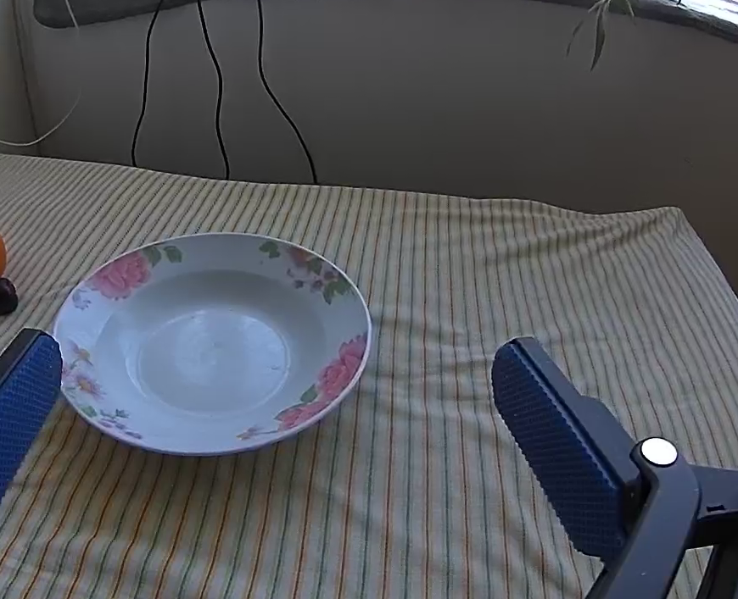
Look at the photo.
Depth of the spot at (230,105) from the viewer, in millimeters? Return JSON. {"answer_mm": 559}
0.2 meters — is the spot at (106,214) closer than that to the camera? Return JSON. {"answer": false}
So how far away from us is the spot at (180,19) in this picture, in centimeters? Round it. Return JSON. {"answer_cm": 50}
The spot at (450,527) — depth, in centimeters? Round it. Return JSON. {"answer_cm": 23}
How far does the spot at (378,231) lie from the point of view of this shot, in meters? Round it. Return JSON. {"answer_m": 0.42}
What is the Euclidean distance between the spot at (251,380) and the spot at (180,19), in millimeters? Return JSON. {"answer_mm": 440}
